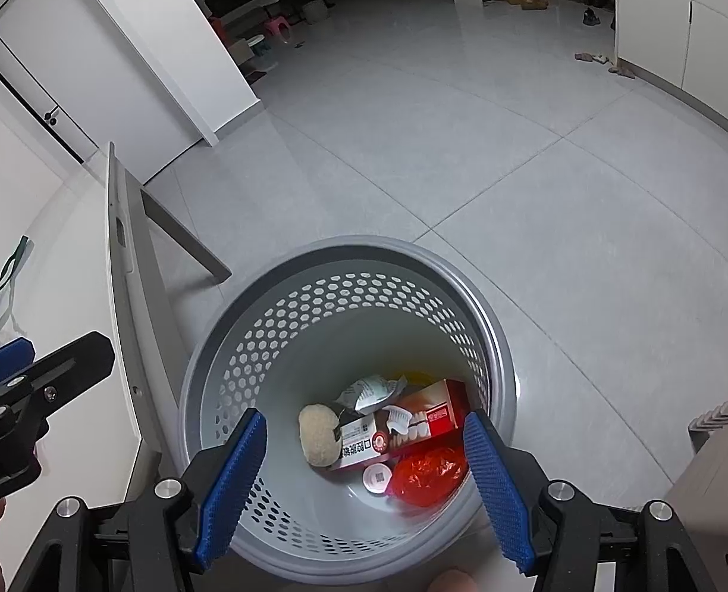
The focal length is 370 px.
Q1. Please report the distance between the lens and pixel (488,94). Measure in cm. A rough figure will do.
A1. It's about 153 centimetres away.

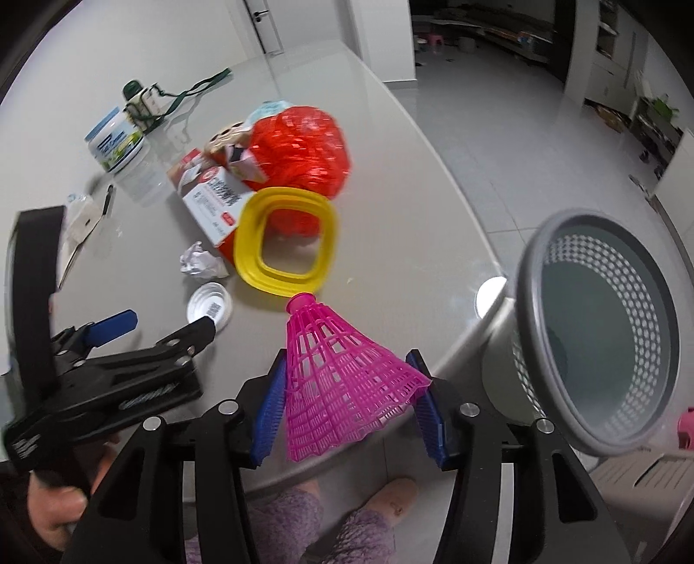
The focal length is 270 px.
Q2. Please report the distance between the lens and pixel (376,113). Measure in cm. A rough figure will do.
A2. It's about 29 centimetres away.

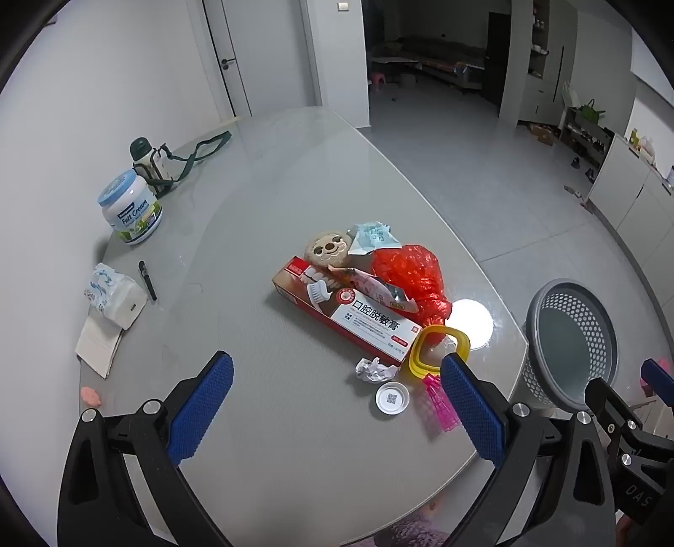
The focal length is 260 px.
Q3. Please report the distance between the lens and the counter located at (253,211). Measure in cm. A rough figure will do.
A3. It's about 51 centimetres away.

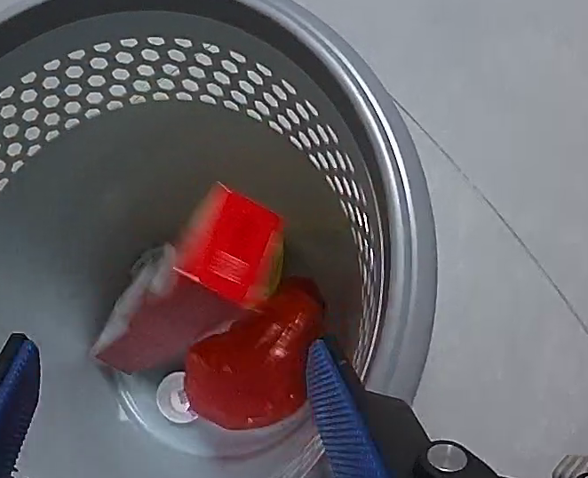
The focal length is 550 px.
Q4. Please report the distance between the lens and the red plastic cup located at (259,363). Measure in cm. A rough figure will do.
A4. It's about 30 centimetres away.

